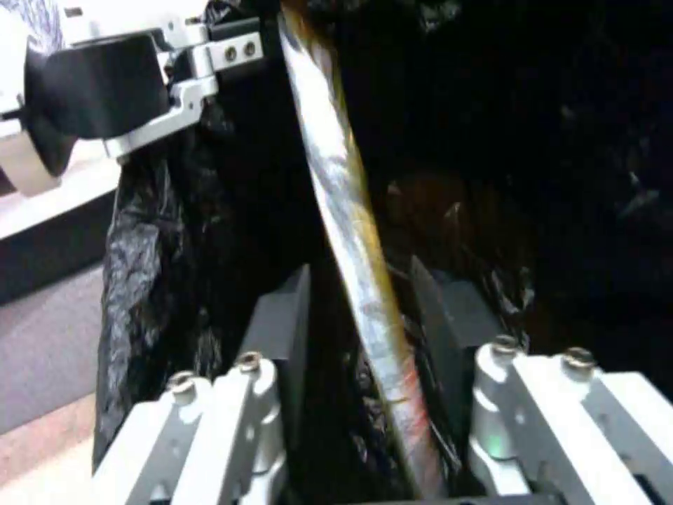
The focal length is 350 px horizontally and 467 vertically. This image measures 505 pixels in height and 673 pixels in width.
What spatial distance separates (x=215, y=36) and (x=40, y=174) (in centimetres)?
8.8

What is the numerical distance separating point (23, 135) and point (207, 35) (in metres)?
0.081

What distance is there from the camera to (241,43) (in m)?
0.173

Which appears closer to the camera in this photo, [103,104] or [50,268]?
[103,104]

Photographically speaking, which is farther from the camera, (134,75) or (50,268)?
(50,268)

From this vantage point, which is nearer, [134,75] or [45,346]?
[134,75]

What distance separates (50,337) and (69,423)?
0.118 meters

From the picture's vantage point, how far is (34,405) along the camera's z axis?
22.11 inches

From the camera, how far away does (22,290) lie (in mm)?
481

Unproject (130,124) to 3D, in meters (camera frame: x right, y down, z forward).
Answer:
(-0.086, -0.039, 0.145)

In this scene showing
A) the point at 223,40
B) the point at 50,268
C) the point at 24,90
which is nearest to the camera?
the point at 24,90

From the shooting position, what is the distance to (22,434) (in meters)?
0.567

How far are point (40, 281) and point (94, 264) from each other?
6.8 cm

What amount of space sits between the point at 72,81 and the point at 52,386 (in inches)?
23.56

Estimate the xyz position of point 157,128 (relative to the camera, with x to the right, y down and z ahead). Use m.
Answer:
(-0.080, -0.041, 0.154)

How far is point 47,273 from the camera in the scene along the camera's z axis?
1.590 feet

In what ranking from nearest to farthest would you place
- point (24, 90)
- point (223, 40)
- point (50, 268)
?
point (24, 90)
point (223, 40)
point (50, 268)

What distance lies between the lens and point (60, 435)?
0.548 metres

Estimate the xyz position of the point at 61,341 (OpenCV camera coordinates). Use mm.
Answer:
(-427, 108, 535)

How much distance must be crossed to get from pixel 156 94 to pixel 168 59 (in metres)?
0.017

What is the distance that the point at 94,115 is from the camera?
0.136m

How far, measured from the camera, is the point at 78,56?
129 millimetres

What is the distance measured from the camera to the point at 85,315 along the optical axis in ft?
1.749
